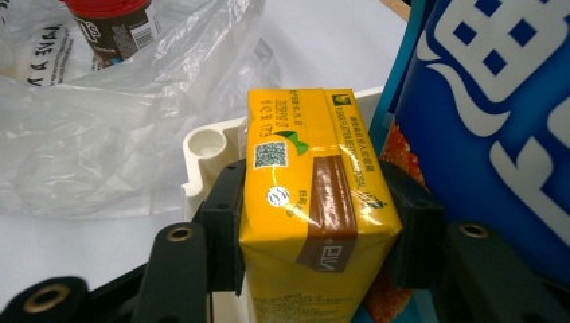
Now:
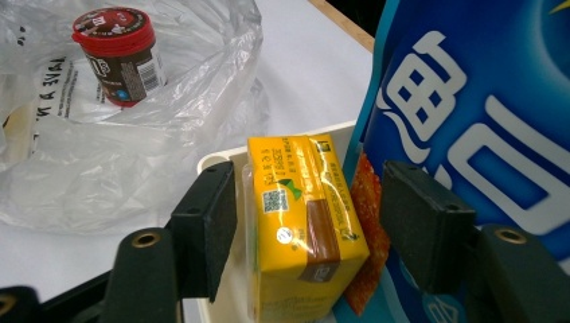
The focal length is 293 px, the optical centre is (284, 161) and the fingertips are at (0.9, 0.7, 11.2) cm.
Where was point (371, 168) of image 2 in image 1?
[406, 145]
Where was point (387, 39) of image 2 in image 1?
out of view
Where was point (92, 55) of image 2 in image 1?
[79, 17]
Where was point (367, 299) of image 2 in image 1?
[394, 314]
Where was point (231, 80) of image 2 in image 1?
[226, 33]
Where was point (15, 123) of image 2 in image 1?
out of view
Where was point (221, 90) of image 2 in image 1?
[212, 46]
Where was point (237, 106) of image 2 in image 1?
[239, 72]
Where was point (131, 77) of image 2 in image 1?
[124, 43]
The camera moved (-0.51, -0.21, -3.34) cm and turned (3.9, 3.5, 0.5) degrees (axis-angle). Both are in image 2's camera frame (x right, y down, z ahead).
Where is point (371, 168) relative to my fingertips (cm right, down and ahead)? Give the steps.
Match in image 1: (406, 145)
Lens distortion: small
With the camera's turn undone = (406, 145) rotated by (-3.9, -3.5, -0.5) degrees = (385, 164)
Parallax in x = 385 - 371 = 14 px
Pixels from centre = 385 - 284 = 101 px
Depth = (focal length * move right - pixels from centre * move ahead) / parallax = (293 * (-0.51) - 101 * (-3.34)) / 14 = (-149.43 - (-337.34)) / 14 = 187.91 / 14 = 13.4 cm
Right of the camera = (x - centre x) * depth / focal length = (371 - 284) * 13.4 / 293 = 4.0 cm
Down from the camera = (y - centre y) * depth / focal length = (168 - 161) * 13.4 / 293 = 0.3 cm
Offset = (right, down, depth) - fingertips = (4.0, 0.3, 13.4) - (0.9, 0.7, 11.2) = (3.1, -0.4, 2.2) cm
Would closing now pinch that exact spot? no
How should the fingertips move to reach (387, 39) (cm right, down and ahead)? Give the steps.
Match in image 1: out of view, so can't triangulate
Depth by eye ≈ 12.0 cm
Right of the camera = (x - centre x) * depth / focal length = (387 - 284) * 12.0 / 293 = 4.2 cm
Down from the camera = (y - centre y) * depth / focal length = (39 - 161) * 12.0 / 293 = -5.0 cm
Offset = (right, down, depth) - fingertips = (4.2, -5.0, 12.0) - (0.9, 0.7, 11.2) = (3.3, -5.7, 0.8) cm
Would closing now pinch that exact spot? no
